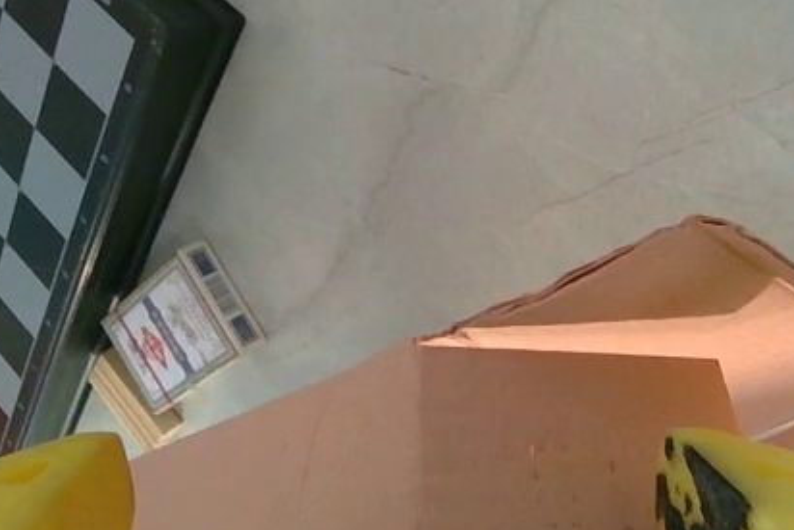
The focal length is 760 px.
How far from the tips of my gripper is the box at (449,492)? Answer in centimeters.
Answer: 0.9 cm.
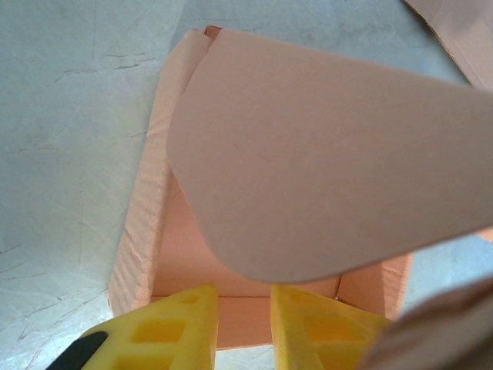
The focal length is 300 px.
How far from the tips of my gripper is the paper box at (312,123)? Answer in centimeters.
Answer: 5.7 cm.
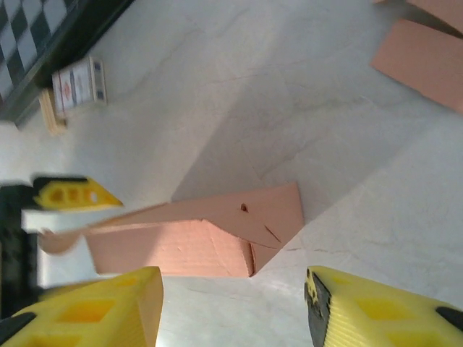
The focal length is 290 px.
How far from the tips of my gripper is the paper box at (224,245)? Answer in centimeters.
Answer: 7.2 cm.
